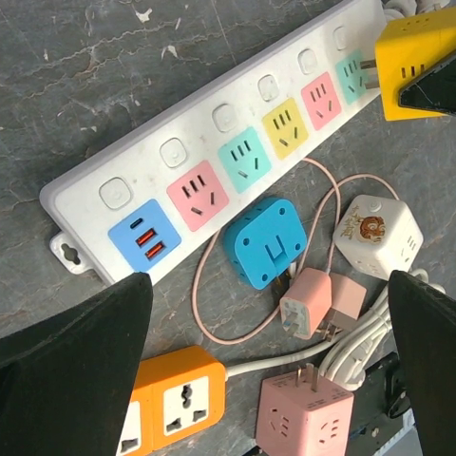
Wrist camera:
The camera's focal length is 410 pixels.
**Question:** Looking at the front of a transparency of this image, is the yellow cube adapter at pixel (x=419, y=38) on the left or right of the white power strip at pixel (x=140, y=204)?
**Answer:** Right.

**Question:** Viewing this photo the right way up, on which side of the white power strip at pixel (x=140, y=204) does the yellow cube adapter at pixel (x=419, y=38) appear: right or left?
**Answer:** Right.

**Question:** If a printer prints this photo starting from its top edge, which of the yellow cube adapter at pixel (x=419, y=38) or the white power strip at pixel (x=140, y=204) gets printed first?
**Answer:** The yellow cube adapter.

